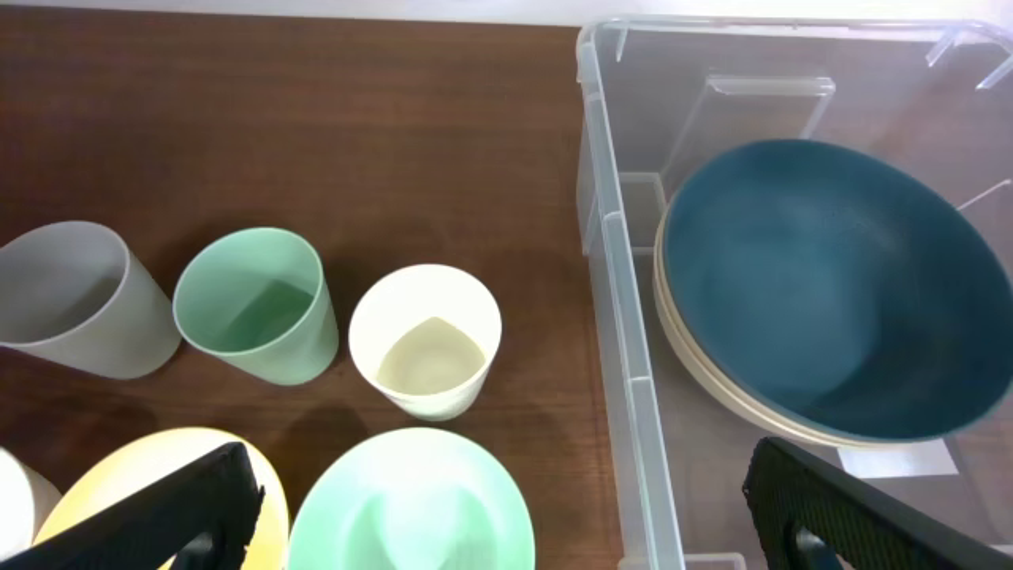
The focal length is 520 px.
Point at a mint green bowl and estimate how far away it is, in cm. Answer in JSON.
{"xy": [413, 507], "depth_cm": 29.9}
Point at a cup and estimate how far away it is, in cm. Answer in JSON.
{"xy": [250, 300], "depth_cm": 32.7}
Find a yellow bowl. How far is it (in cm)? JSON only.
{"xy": [149, 458], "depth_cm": 27.1}
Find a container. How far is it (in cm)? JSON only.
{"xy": [701, 86], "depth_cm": 34.9}
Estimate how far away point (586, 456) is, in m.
0.32
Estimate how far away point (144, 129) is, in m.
0.44
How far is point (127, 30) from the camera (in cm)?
50.3
